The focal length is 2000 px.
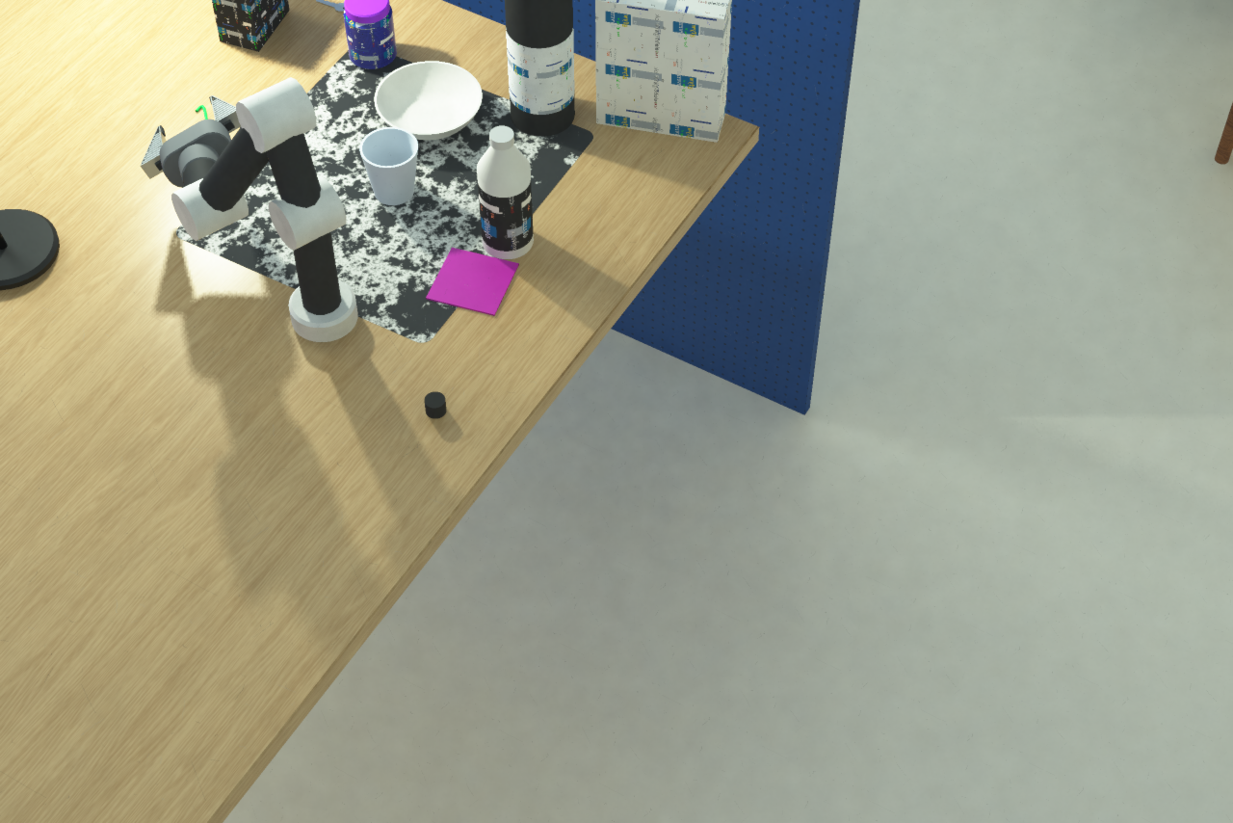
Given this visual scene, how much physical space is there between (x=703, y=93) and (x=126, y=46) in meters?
0.830

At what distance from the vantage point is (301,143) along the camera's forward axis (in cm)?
228.6

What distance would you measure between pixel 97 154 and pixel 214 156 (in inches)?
12.32

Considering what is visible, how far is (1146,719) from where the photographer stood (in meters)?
3.185

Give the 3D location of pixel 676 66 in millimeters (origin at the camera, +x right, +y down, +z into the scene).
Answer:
(79, -449, 2613)

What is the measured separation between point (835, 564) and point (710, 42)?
1.111 metres

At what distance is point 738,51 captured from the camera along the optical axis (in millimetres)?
3029

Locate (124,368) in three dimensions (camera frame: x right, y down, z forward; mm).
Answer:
(-601, -52, 2450)

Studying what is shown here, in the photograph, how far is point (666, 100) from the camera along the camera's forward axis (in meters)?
2.663

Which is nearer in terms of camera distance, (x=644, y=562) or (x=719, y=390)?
(x=644, y=562)

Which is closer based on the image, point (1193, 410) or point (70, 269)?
point (70, 269)

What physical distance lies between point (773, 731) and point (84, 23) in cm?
149.4

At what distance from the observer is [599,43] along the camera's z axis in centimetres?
261.2

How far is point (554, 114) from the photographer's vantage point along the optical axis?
8.795 feet

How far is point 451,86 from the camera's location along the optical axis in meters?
2.744

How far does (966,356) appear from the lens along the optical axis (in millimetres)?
3658

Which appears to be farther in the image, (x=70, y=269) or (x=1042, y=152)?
(x=1042, y=152)
